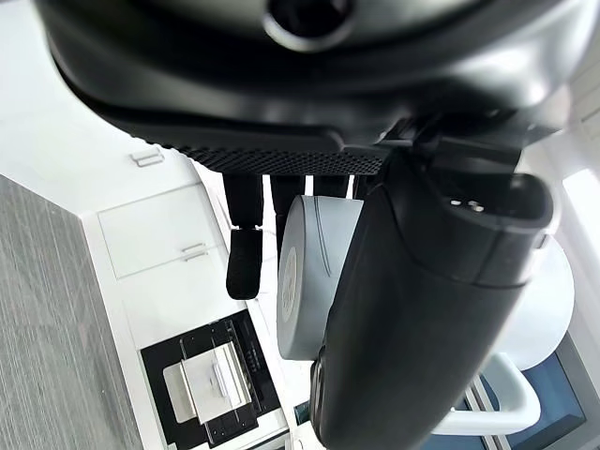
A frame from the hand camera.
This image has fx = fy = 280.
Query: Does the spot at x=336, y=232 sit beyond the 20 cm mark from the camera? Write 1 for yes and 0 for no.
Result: 0
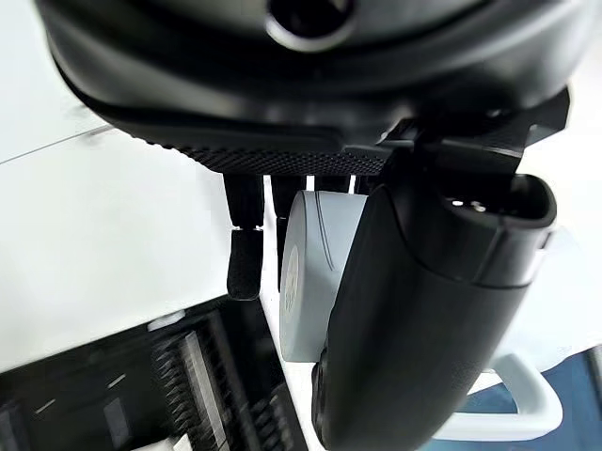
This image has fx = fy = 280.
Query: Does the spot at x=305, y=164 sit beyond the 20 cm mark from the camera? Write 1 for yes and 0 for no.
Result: 0
